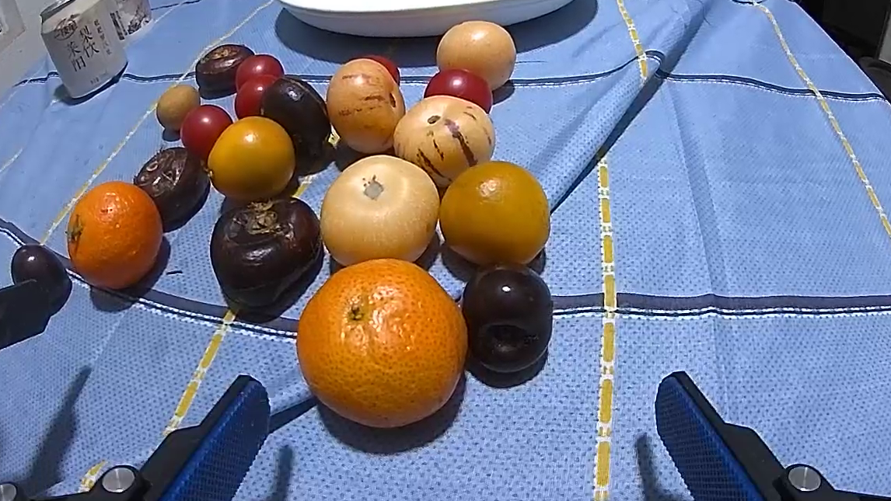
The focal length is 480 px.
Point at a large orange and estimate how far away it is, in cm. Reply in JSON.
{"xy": [381, 336], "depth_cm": 11.5}
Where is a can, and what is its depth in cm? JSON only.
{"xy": [82, 42], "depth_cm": 27.3}
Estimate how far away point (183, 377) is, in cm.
14.7
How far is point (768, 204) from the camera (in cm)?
18.9
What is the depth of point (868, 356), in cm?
13.5
